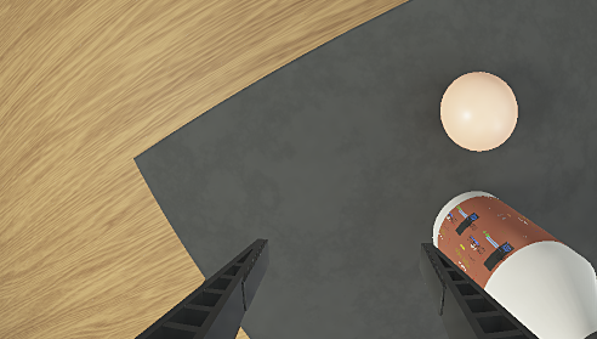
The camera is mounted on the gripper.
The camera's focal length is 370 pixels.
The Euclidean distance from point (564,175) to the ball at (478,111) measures 14 centimeters.
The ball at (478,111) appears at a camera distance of 21 centimeters.
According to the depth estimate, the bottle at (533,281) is 15 centimeters from the camera.
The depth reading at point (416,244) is 29 centimeters.
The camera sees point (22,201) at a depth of 105 centimeters.
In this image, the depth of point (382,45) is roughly 26 centimeters.
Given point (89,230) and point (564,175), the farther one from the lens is point (89,230).
